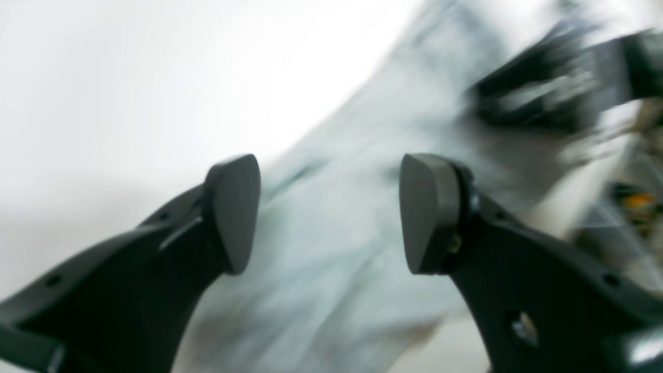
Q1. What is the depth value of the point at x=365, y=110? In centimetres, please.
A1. 27.5

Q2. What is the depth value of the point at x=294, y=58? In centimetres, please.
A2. 27.7

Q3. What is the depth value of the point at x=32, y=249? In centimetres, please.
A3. 20.7

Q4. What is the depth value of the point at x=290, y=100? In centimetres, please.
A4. 26.6

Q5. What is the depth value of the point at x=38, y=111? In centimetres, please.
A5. 22.7

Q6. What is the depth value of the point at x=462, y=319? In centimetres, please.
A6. 25.1

